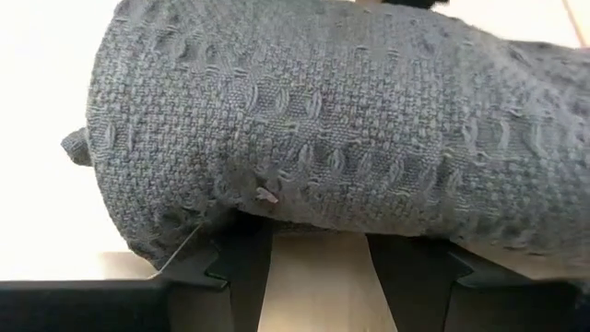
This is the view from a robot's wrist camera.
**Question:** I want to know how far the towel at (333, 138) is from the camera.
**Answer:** 3 inches

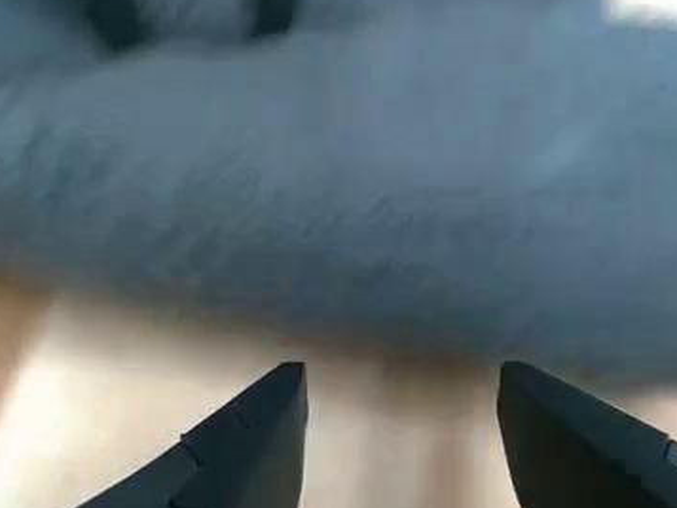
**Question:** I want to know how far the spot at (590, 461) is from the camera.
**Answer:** 3 inches

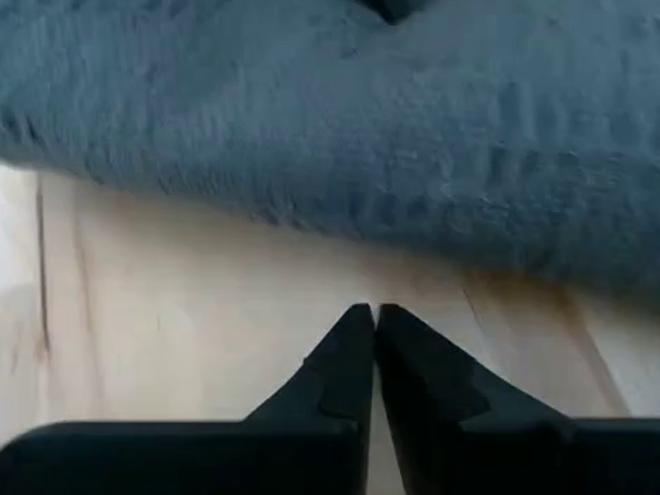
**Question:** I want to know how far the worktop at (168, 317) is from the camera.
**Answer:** 5 inches

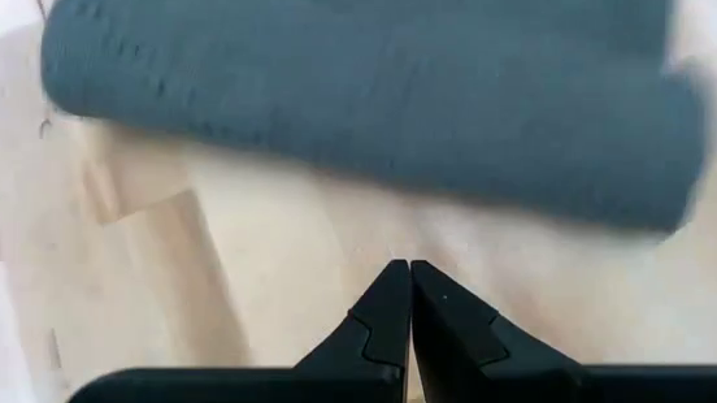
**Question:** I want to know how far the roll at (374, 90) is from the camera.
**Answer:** 6 inches

